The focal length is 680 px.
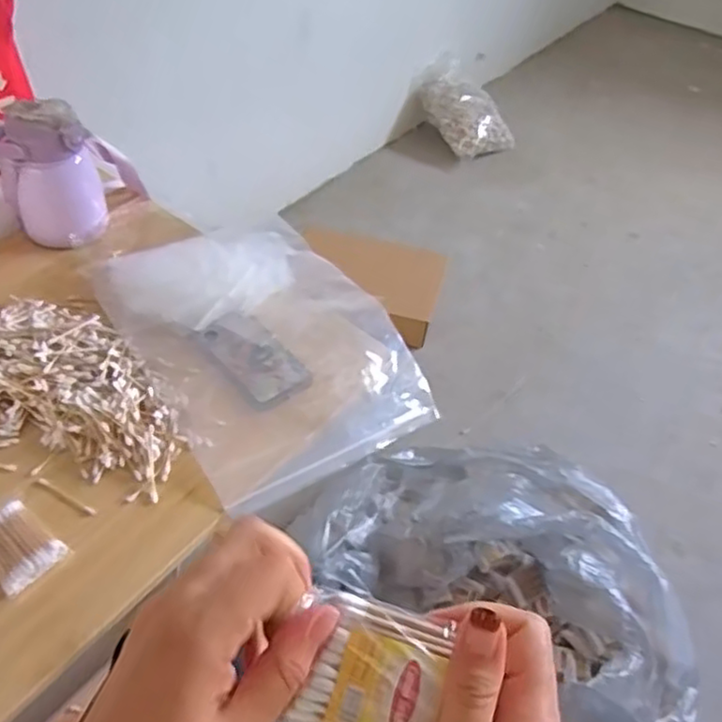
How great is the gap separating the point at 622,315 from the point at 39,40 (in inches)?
54.45

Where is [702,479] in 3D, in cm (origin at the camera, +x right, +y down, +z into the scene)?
(68.0, 23.6, 137.6)

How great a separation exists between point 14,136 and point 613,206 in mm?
1558

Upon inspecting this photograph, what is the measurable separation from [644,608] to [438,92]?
4.990ft

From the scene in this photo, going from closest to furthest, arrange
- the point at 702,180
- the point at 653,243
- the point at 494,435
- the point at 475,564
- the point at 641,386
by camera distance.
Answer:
the point at 475,564, the point at 494,435, the point at 641,386, the point at 653,243, the point at 702,180

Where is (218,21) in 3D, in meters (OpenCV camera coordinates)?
(-0.299, -0.716, 1.422)

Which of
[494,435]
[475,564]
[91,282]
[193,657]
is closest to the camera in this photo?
[193,657]

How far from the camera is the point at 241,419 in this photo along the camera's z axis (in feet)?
2.318

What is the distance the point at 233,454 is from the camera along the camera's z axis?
0.681 meters

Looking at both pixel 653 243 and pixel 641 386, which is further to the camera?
pixel 653 243

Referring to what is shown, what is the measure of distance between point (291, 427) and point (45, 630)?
0.284 metres

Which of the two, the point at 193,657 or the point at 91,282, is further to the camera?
the point at 91,282

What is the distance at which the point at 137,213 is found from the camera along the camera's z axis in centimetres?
91.4

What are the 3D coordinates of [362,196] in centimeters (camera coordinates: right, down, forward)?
(0.4, -43.4, 179.6)

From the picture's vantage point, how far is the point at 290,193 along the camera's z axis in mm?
1713

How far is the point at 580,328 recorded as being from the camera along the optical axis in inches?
64.65

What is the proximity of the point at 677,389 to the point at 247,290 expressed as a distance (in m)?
1.177

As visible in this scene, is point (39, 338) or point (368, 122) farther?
point (368, 122)

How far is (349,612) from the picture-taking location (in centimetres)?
29.1

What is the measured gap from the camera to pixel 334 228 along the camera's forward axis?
5.554 ft

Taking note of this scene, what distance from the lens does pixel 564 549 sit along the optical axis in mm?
1044

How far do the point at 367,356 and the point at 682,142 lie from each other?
5.981ft

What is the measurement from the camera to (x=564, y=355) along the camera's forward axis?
1595 millimetres
